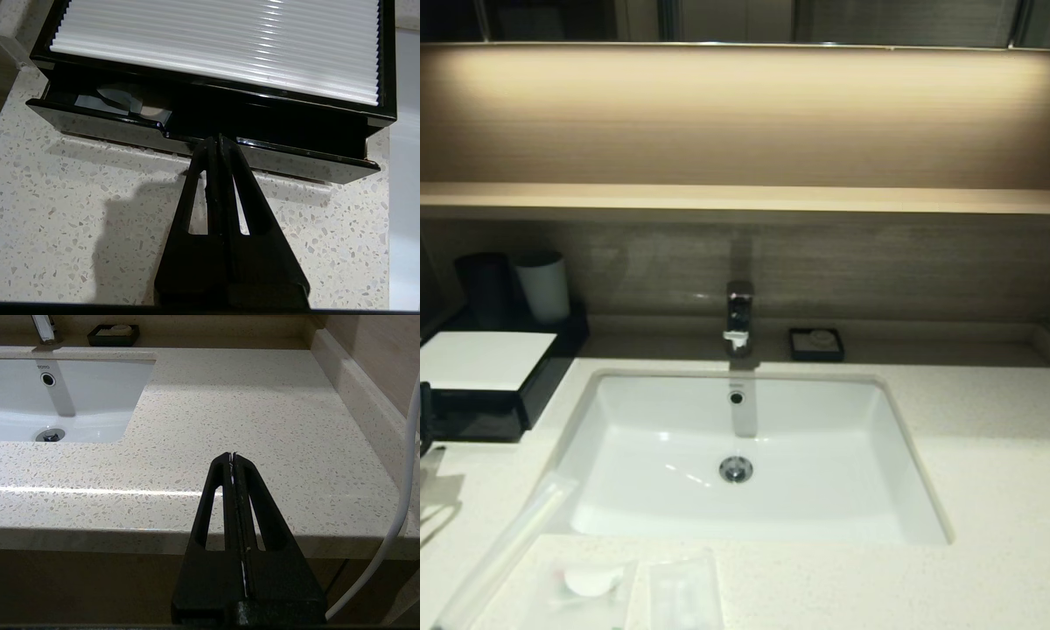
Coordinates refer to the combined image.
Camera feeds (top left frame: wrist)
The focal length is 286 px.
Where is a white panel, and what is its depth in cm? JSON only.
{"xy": [219, 44], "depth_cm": 17.0}
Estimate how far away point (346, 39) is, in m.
0.172
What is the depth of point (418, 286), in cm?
19.6
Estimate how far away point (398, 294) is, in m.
0.194
